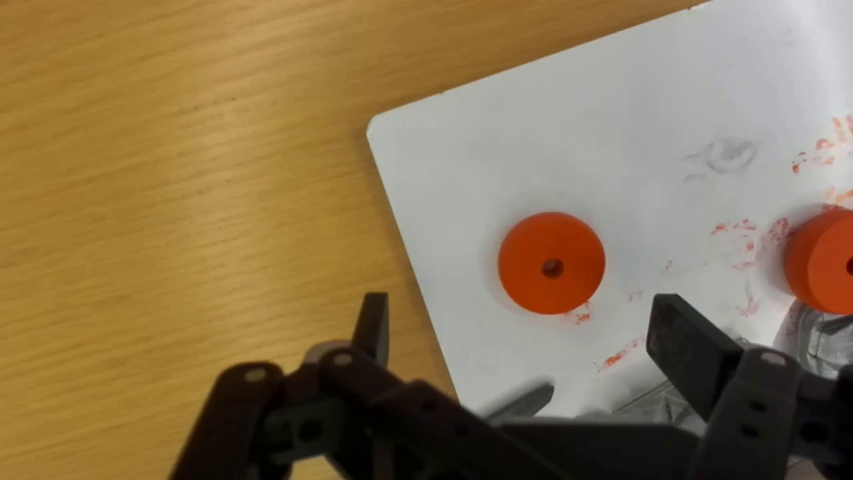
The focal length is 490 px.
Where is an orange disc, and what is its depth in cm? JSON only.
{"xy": [552, 251], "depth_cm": 17.7}
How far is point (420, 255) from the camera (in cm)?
18.8
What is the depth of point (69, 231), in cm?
18.8
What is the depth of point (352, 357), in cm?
11.5
